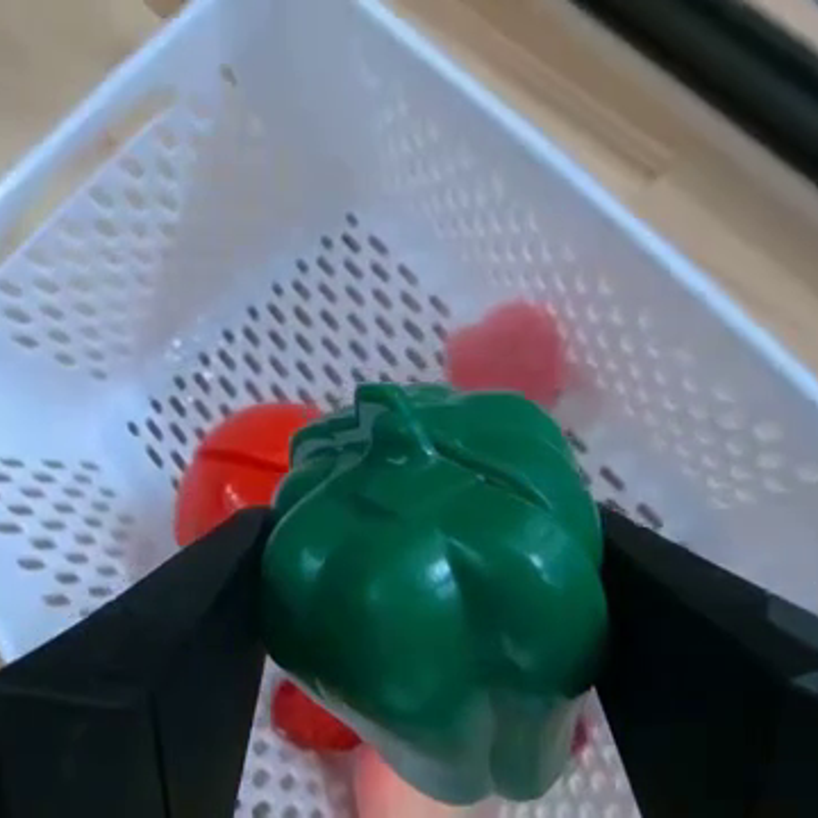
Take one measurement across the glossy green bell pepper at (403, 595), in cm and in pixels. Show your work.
Real size ≈ 4.0 cm
Endpoints: (262, 595), (605, 595)
Size in pixels = 605 - 262 = 343 px
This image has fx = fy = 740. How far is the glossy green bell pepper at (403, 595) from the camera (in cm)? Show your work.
Distance = focal length * real size / size in pixels = 740 * 4.0 / 343 = 8.6 cm
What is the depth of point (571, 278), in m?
0.169
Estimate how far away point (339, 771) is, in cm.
20.0
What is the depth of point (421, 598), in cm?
7.9
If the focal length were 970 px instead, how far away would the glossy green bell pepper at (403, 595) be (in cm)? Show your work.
Distance = focal length * real size / size in pixels = 970 * 4.0 / 343 = 11.3 cm
